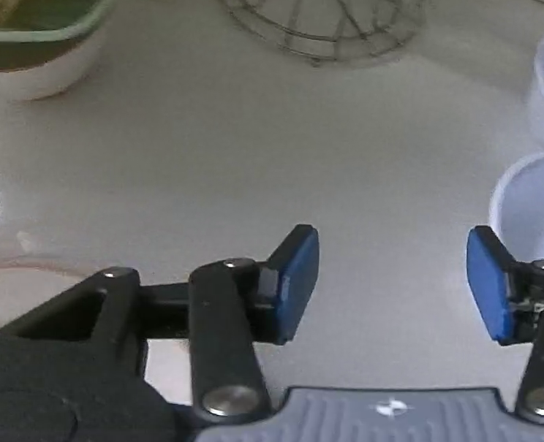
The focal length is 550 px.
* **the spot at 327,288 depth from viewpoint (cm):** 30.2
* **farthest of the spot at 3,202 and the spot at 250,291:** spot at 3,202
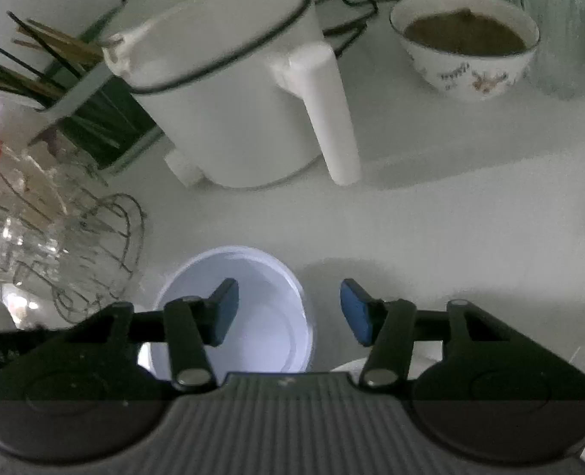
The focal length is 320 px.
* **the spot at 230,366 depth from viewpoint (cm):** 21.8
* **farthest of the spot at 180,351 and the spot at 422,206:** spot at 422,206
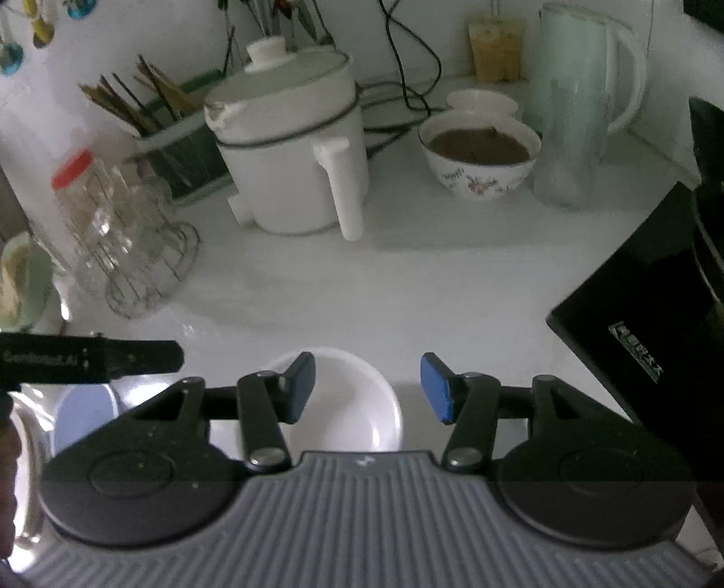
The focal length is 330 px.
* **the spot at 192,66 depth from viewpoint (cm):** 39.9
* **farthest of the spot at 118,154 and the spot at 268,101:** spot at 118,154
